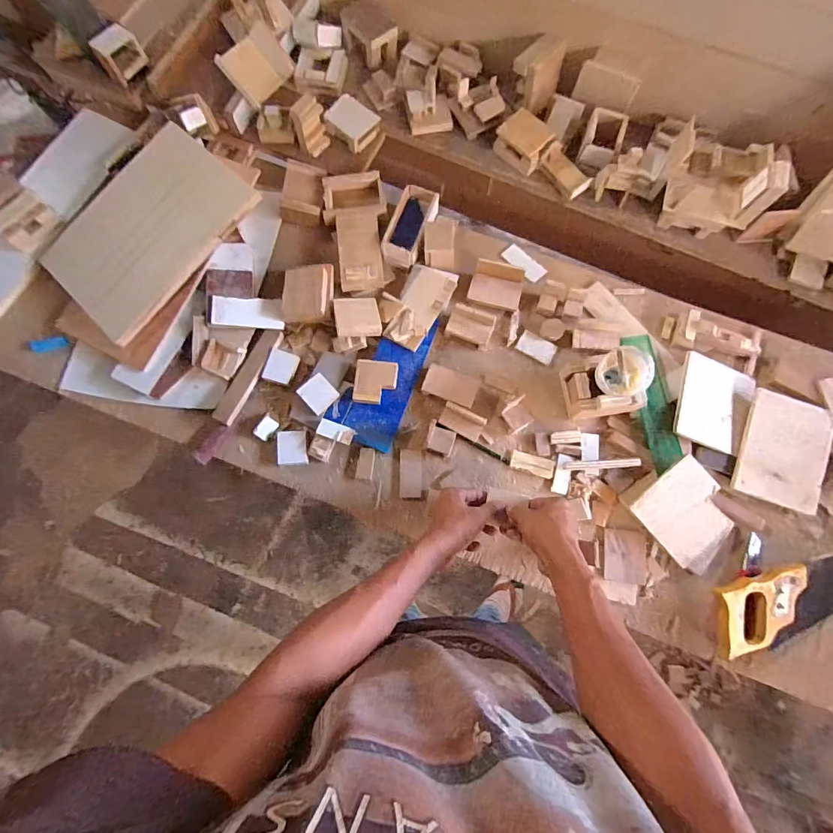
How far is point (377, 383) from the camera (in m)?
0.65
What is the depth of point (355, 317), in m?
0.66
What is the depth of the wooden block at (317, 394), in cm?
64.8
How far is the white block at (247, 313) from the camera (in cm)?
67.1
